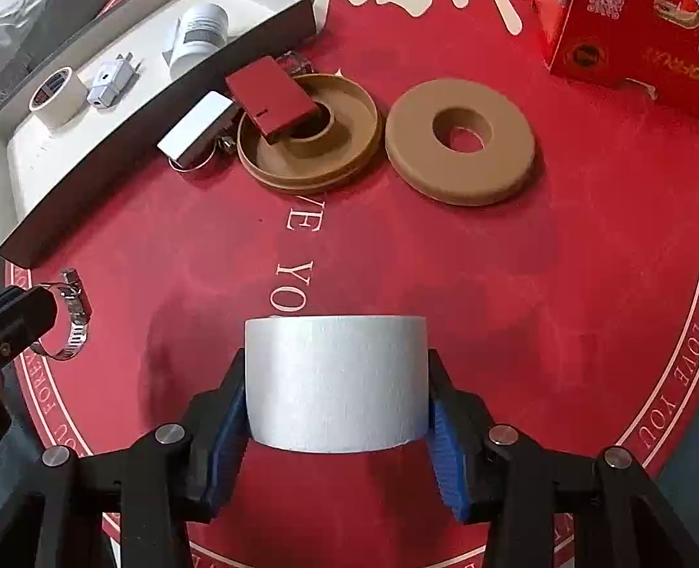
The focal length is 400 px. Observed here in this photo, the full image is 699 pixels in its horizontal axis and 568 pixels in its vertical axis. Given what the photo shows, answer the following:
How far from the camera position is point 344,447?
0.255 feet

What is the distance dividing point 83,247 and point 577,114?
337 mm

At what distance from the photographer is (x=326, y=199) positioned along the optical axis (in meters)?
0.21

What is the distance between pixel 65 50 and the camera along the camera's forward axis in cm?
26.9

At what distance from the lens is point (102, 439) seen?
0.585 feet

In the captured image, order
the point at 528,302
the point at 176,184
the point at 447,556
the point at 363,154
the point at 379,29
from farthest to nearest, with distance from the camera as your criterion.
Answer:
1. the point at 379,29
2. the point at 176,184
3. the point at 363,154
4. the point at 528,302
5. the point at 447,556

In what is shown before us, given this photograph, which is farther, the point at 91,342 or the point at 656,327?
the point at 91,342

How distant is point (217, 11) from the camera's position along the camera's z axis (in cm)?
23.2

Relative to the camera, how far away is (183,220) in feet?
0.70

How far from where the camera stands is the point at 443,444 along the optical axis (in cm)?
8.1

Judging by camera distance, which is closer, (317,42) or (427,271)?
(427,271)

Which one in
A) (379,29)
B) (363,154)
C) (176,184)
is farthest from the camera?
(379,29)

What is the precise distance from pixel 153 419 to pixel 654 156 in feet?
1.12

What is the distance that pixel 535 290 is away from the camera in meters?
0.18

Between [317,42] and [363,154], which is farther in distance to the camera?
[317,42]

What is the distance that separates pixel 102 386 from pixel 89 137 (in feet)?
0.63

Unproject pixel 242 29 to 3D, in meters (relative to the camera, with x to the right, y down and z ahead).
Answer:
(-0.087, -0.207, 0.268)

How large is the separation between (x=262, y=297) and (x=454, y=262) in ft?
0.32

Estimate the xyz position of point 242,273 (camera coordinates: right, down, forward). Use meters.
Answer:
(-0.055, -0.005, 0.200)

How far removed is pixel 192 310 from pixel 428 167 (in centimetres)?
14.2

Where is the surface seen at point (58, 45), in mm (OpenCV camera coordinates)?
(-842, -674, 762)

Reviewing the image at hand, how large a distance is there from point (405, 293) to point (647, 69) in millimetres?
234

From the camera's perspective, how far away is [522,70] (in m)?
0.23
